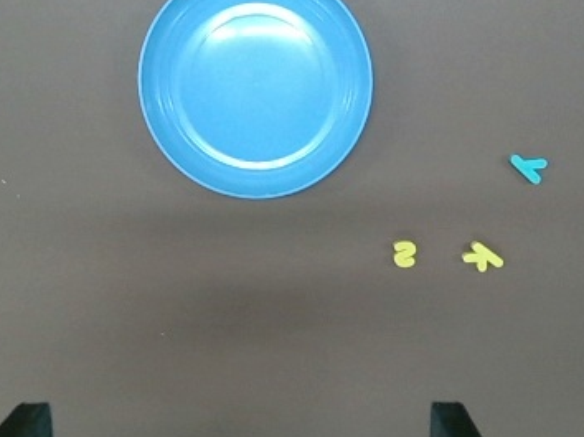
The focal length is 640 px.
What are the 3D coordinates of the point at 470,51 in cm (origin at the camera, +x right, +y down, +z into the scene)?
(15.6, -14.6, 55.1)

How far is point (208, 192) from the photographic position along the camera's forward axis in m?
0.58

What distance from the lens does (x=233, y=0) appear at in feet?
1.74

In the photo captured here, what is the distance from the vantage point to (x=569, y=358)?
620 millimetres

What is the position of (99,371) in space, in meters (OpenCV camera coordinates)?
(-0.185, 0.147, 0.622)

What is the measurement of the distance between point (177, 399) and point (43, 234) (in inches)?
7.99

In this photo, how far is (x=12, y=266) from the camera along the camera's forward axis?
0.60 meters

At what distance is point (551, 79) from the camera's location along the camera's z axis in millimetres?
557

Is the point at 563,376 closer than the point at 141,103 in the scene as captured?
No

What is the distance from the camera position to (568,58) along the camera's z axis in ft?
1.81

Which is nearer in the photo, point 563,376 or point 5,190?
point 5,190

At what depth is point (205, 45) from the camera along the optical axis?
541 mm

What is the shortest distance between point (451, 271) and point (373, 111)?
0.17m

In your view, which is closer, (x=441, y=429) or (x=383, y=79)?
(x=441, y=429)

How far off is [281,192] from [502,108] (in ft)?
0.69

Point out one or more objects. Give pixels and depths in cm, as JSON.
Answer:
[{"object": "blue plate", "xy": [256, 83], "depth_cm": 54.9}]

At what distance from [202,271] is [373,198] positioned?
0.17 m

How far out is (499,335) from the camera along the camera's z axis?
613 mm
